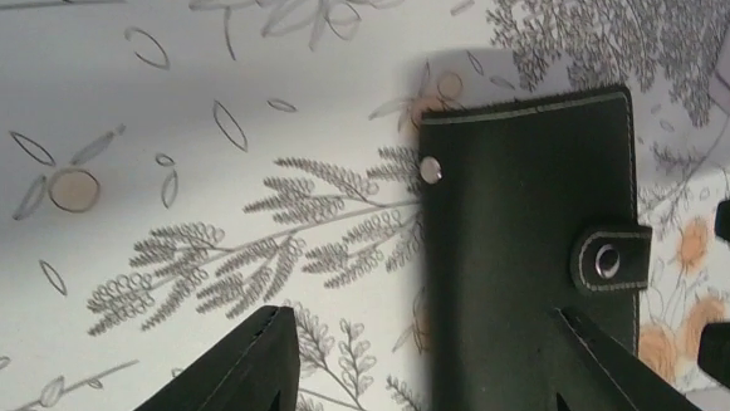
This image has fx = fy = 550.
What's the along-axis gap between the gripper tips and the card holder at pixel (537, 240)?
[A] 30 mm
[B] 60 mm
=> B
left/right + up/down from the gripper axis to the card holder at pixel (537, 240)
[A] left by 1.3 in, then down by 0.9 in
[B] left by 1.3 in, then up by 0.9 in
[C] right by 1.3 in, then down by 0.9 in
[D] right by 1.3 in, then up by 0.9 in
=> C
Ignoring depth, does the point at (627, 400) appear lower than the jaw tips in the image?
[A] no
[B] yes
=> B
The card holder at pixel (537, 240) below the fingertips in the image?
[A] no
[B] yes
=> A
